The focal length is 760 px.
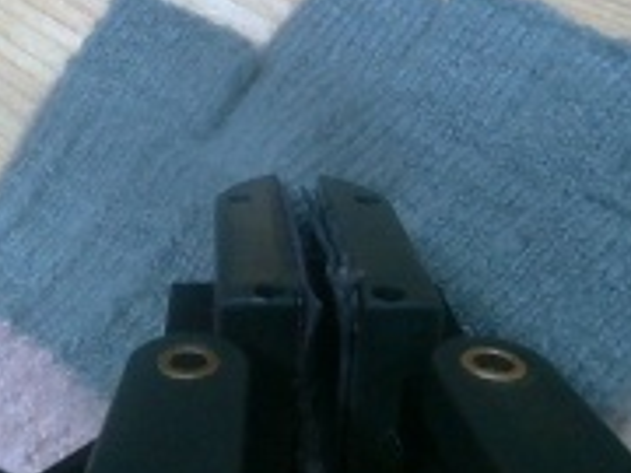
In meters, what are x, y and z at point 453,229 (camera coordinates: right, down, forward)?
(0.019, -0.001, 0.108)

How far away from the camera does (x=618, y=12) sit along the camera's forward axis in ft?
0.557

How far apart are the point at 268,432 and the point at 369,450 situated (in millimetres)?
10

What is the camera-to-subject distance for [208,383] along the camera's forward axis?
6.6 centimetres

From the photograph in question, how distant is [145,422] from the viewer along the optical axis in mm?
61

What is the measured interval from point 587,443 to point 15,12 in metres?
0.156

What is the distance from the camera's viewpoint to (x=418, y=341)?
7.5 centimetres

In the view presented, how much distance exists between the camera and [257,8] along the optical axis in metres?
0.170

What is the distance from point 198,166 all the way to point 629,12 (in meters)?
0.109

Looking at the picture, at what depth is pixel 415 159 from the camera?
4.30 inches

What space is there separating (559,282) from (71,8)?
124 millimetres

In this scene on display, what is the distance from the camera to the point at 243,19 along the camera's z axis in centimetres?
16.8

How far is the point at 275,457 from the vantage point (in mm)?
77

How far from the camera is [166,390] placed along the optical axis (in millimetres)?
65

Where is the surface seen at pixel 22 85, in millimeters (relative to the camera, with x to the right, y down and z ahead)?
(-65, -33, 161)

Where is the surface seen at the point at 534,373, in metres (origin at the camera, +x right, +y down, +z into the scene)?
(0.019, 0.012, 0.072)
